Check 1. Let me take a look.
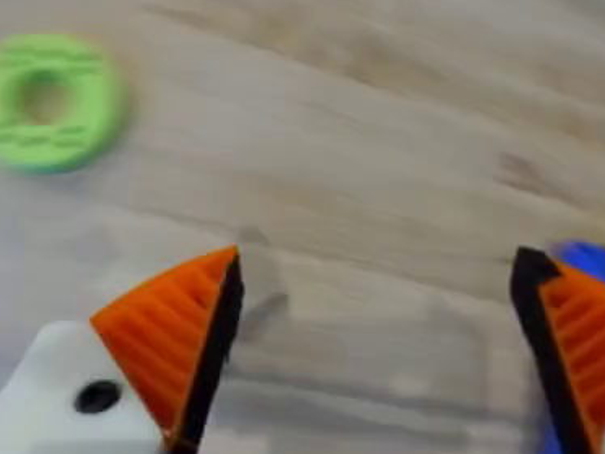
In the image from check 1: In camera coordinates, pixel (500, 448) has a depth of 41 cm.
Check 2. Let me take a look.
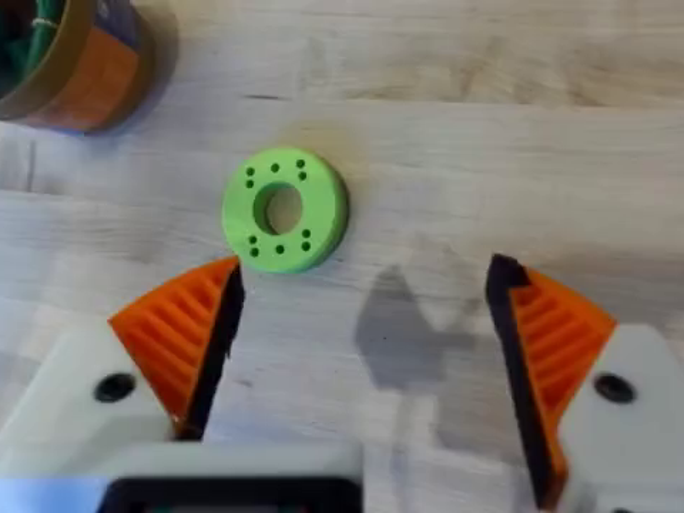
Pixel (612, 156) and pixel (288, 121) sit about 22 cm from each other.
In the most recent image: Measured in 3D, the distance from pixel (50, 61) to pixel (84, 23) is 3 cm.
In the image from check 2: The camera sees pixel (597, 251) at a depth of 31 cm.
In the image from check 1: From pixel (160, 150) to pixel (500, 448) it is 32 cm.
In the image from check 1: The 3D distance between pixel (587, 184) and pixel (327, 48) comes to 23 cm.
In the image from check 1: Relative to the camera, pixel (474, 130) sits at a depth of 45 cm.
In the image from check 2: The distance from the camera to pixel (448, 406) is 33 cm.
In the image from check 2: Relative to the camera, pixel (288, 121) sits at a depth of 38 cm.
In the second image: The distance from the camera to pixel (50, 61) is 33 cm.
